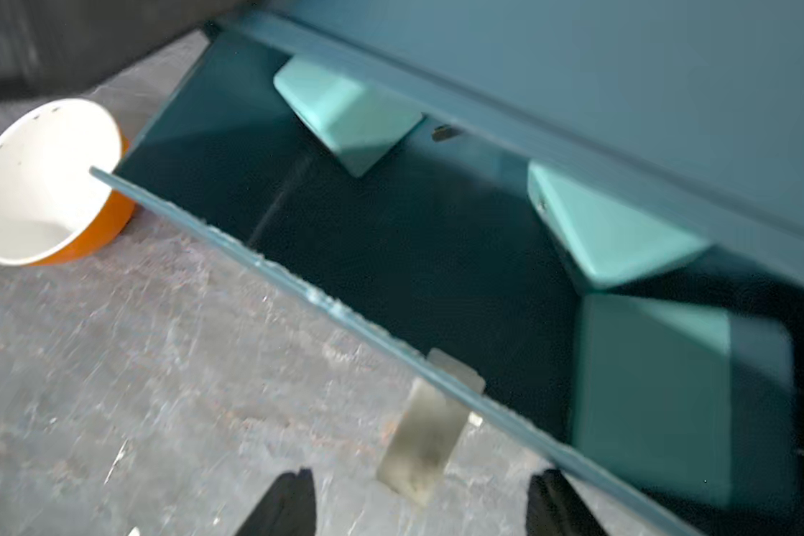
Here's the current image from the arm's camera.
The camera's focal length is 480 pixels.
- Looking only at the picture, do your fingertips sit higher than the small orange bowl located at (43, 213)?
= no
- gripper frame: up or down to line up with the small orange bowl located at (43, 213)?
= down
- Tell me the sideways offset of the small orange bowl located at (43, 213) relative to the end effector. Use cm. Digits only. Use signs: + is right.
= -29.1
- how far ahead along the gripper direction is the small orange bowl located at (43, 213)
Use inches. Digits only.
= 10.5
